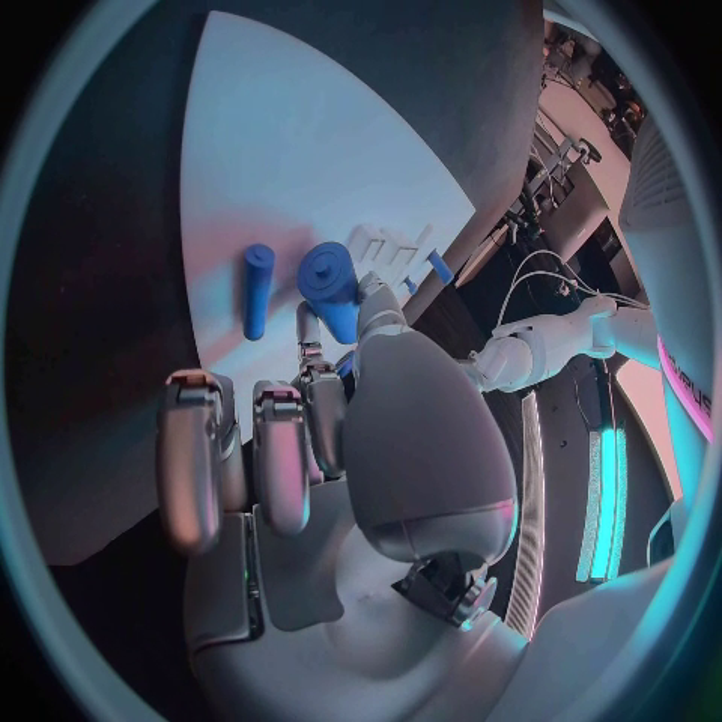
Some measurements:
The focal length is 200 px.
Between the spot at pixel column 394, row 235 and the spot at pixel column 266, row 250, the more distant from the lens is the spot at pixel column 394, row 235.
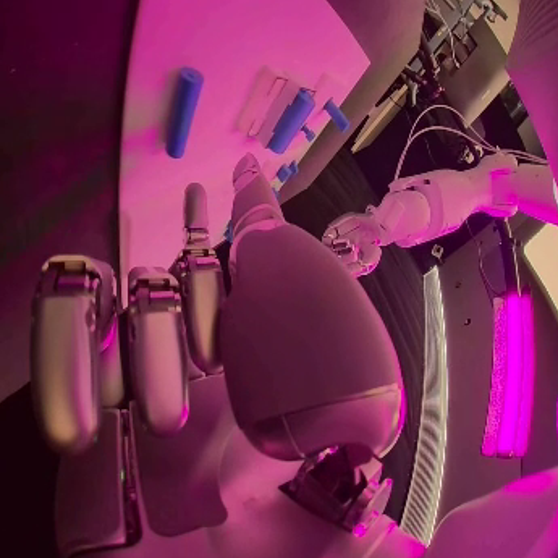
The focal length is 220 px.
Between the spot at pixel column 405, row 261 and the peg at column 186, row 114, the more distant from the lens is the spot at pixel column 405, row 261.
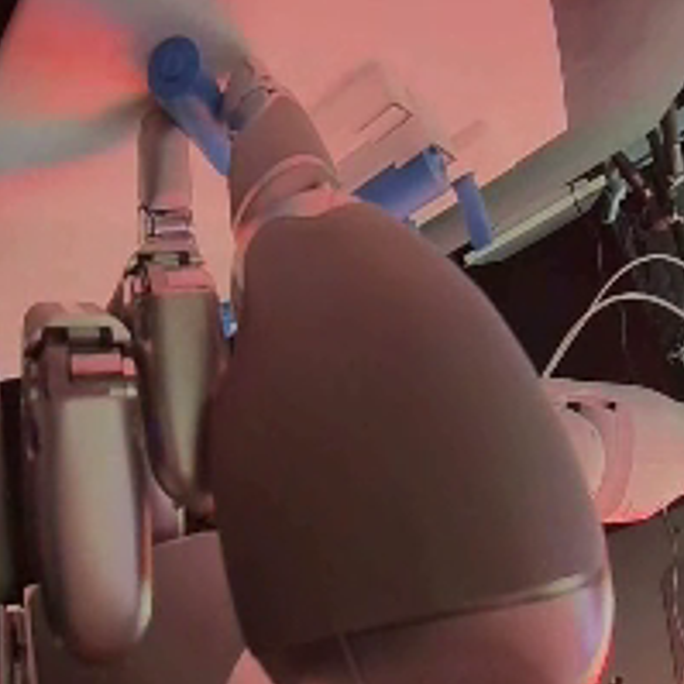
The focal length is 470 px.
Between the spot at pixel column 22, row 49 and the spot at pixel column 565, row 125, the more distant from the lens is the spot at pixel column 565, row 125.
